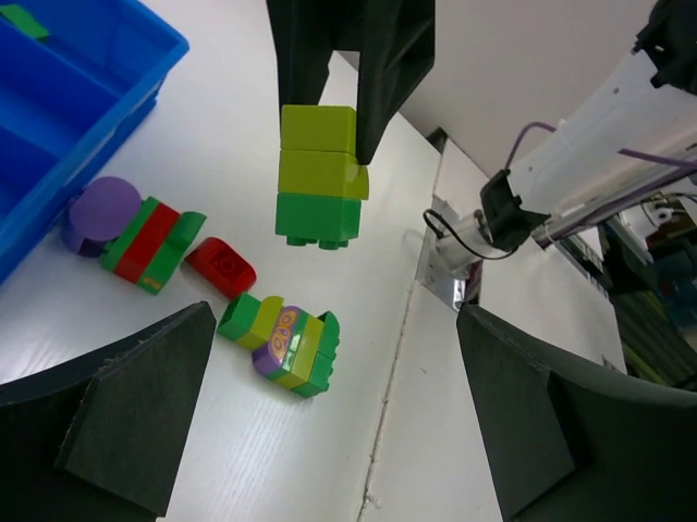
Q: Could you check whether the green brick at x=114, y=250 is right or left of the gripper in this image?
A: left
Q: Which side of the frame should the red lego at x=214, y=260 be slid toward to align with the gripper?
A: right
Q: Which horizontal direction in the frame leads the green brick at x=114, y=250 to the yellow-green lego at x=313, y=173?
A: right
